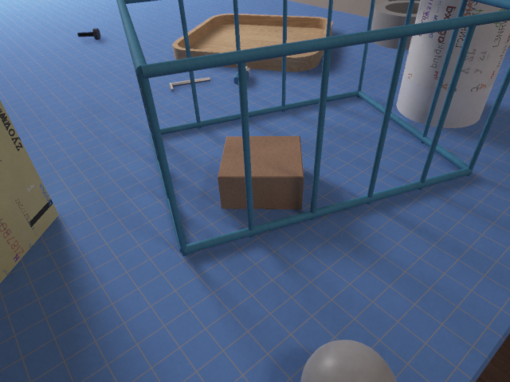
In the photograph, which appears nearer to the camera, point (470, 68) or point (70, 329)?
point (70, 329)

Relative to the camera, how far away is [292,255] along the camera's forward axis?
0.831 ft

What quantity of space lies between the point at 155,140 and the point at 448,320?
196mm

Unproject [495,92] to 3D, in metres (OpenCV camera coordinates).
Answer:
(0.291, -0.119, 0.441)

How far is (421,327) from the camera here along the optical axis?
8.20 inches

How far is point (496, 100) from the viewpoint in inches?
10.72

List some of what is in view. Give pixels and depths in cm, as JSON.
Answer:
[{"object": "box", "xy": [267, 173], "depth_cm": 27.4}]

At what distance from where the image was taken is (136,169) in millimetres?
340

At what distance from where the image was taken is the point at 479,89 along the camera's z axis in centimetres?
35.5

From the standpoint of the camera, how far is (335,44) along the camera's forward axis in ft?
0.65

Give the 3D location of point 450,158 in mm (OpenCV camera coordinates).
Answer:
(176, -29, 327)

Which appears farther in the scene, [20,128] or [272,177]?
[20,128]

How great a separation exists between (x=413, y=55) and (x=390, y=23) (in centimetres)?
23.0

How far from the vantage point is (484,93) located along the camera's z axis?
0.36 meters

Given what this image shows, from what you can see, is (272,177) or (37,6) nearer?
(272,177)

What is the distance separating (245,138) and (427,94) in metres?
0.25

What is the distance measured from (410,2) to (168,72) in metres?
0.26

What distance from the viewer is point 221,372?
19.3 centimetres
